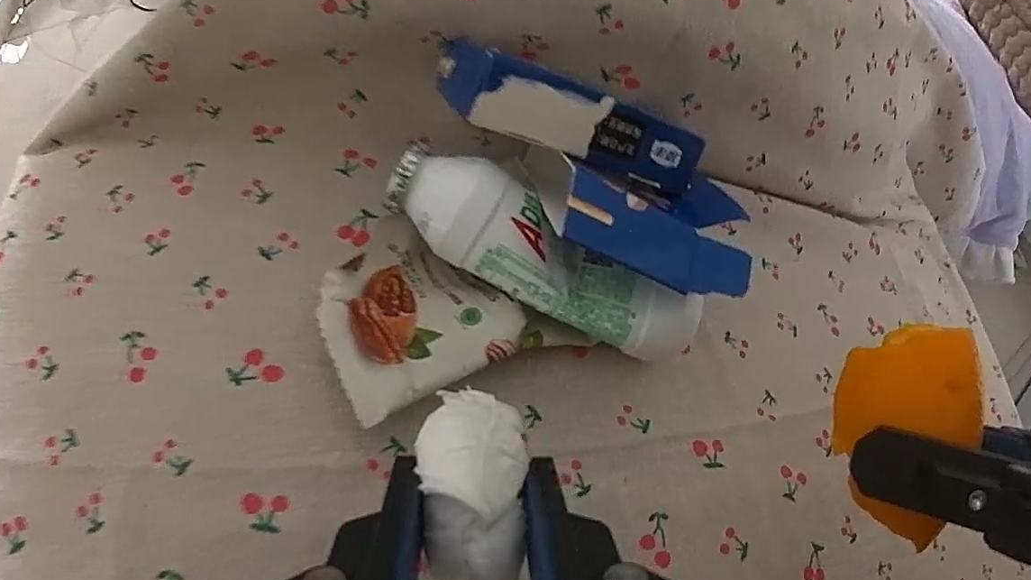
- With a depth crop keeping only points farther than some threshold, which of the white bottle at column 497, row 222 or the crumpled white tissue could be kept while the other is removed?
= the white bottle
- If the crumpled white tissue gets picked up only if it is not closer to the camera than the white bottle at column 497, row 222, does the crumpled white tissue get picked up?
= no
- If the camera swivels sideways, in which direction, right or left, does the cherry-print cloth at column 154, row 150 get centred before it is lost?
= left
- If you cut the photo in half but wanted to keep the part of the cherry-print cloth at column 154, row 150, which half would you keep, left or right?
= left
